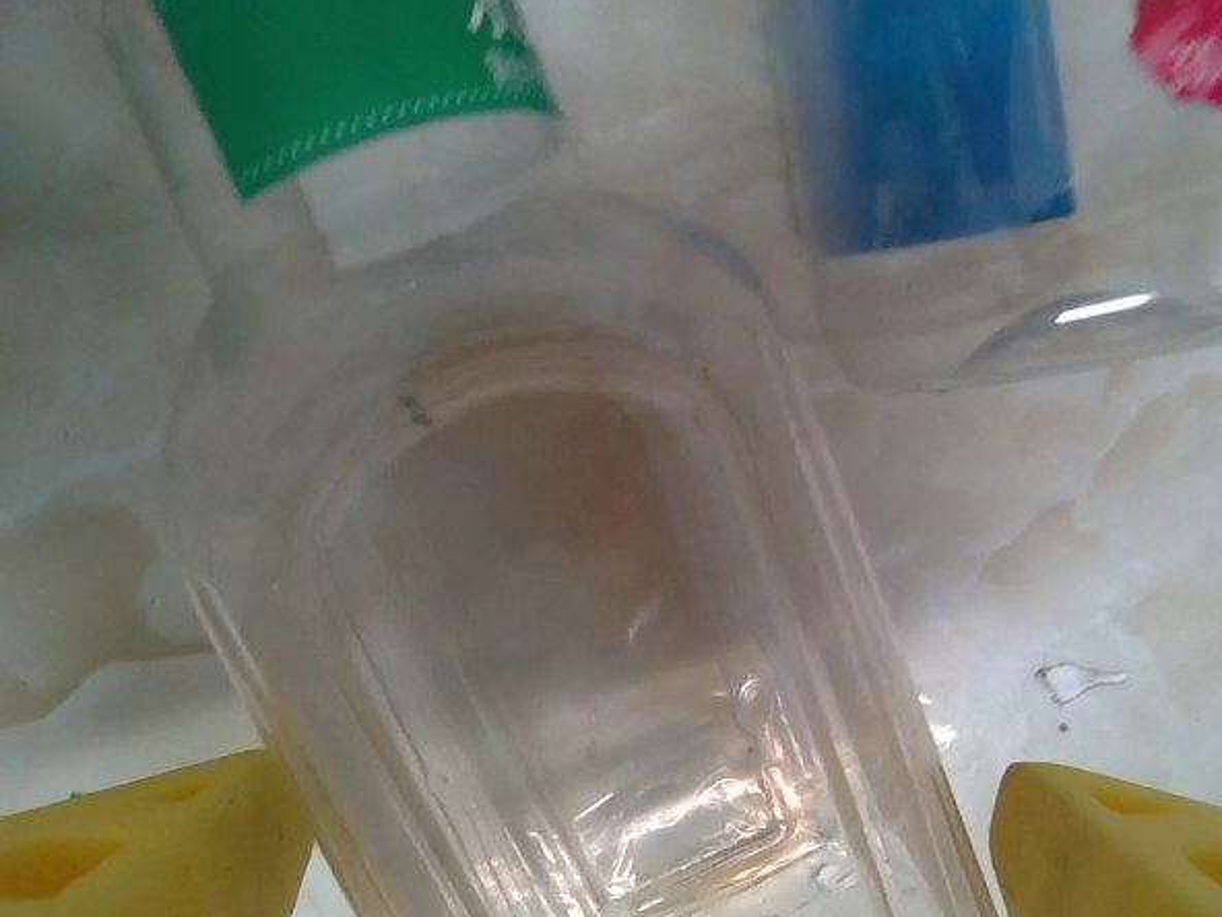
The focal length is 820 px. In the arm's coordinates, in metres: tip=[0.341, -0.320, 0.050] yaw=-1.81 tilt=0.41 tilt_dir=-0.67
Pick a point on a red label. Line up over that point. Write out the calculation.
Red label: pixel (1218, 50)
Going straight down, the gripper lands at: (615, 704)
Error right in the image ≈ 0.042 m
Error up in the image ≈ 0.074 m
Image right, in the arm's axes = (cos(yaw), sin(yaw)) = (cos(-1.81), sin(-1.81)) = (-0.237, -0.972)
Image up, in the arm's axes = (-sin(yaw), cos(yaw)) = (0.972, -0.237)
Move = error right × image right + error up × image up = 0.042 × (-0.237, -0.972) + 0.074 × (0.972, -0.237) = (0.062, -0.058) m
New position = tip + move = (0.341, -0.320) + (0.062, -0.058) = (0.403, -0.378) m
Length of the move = √(0.062² + (-0.058)²) = 0.085 m
Lined up before the move (within 0.02 m)? 0.085 ≥ 0.02, so no
